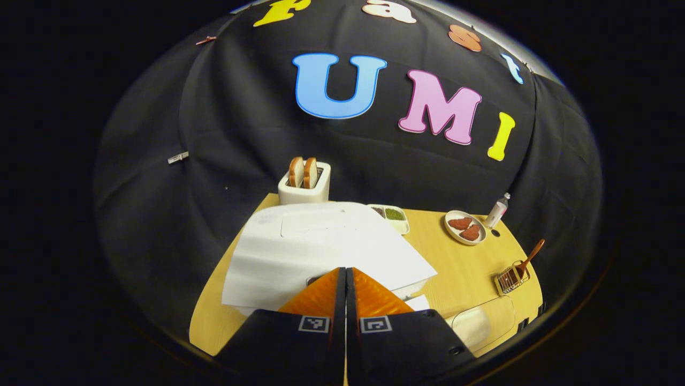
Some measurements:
**I'd like to know which is nearer the camera: point (487,162) or the wooden table near (465,263).**
the wooden table near (465,263)

**the camera and the toaster near (303,183) less than 20 centimeters apart? Write 1 for yes and 0 for no.**
0

**How far is the toaster near (303,183) from the wooden table near (465,263)?**
around 55.7 centimeters

**How far does point (263,253) sit from point (487,162)?**
around 95.8 centimeters

